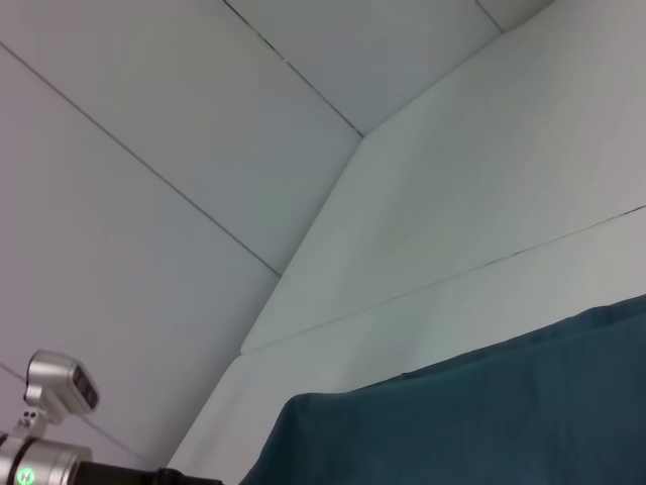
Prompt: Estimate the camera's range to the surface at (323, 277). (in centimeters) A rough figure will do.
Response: 94cm

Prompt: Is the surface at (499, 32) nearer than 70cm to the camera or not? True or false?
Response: false

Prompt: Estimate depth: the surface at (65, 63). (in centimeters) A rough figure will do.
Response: 105cm

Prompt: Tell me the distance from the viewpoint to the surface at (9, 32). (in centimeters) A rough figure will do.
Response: 101cm

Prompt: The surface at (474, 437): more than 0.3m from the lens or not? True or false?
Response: true

